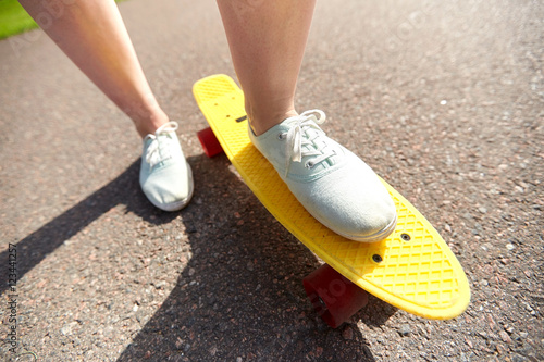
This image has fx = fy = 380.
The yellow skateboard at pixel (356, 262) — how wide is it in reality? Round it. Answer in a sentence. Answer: The width across the yellow skateboard at pixel (356, 262) works out to 18 cm.
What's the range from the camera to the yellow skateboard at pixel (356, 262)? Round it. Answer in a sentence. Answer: In this image, the depth of the yellow skateboard at pixel (356, 262) is roughly 52 cm.
